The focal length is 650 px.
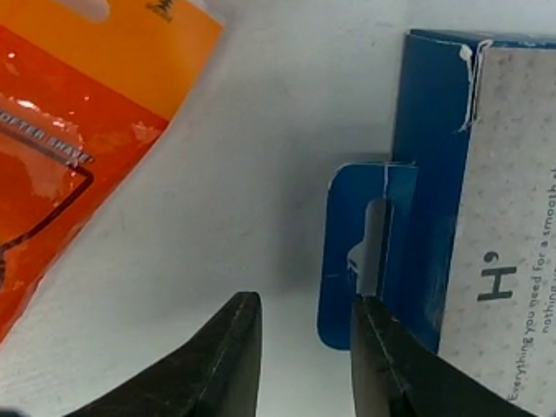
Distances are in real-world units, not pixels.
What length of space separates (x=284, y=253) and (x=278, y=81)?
0.150 feet

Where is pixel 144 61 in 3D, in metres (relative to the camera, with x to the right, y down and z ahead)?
(-0.026, -0.029, 0.130)

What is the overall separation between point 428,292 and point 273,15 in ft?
0.248

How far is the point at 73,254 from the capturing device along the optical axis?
0.158 metres

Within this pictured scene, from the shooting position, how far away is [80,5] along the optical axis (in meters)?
0.121

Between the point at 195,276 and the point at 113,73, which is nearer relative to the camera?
the point at 113,73

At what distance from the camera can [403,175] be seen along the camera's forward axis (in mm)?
156

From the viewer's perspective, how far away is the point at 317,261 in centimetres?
17.8

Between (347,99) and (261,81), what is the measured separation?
0.076 feet

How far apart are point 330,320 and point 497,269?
0.145ft

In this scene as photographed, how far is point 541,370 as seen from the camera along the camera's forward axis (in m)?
0.169

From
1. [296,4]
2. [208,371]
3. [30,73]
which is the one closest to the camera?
[208,371]

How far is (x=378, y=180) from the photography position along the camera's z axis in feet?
0.513

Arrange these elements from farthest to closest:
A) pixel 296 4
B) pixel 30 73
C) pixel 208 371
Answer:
pixel 296 4 → pixel 30 73 → pixel 208 371

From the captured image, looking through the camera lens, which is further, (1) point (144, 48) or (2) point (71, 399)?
(2) point (71, 399)

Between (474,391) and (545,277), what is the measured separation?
83 millimetres

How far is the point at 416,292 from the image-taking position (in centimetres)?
15.9

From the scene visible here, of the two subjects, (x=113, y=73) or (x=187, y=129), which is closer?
(x=113, y=73)

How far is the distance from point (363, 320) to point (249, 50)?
2.80 inches

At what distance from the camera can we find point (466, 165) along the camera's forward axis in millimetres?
141

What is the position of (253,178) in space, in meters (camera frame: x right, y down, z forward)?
(-0.006, -0.007, 0.166)

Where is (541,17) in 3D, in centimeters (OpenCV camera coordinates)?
(7.2, -5.2, 17.4)

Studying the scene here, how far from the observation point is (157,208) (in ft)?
0.528
